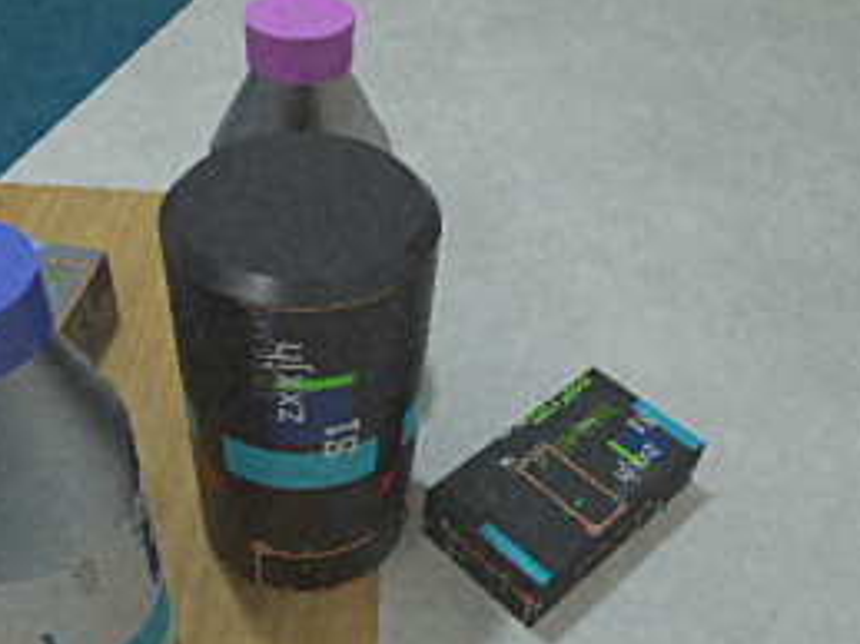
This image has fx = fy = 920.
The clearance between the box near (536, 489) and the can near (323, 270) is 0.005 m.
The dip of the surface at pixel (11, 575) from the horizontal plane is 90 degrees.
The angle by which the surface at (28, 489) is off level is 69 degrees.
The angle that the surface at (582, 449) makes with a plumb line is 90 degrees.
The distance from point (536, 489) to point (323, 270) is 0.120 m.
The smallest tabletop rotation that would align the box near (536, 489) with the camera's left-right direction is 45 degrees.
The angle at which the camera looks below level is 42 degrees.
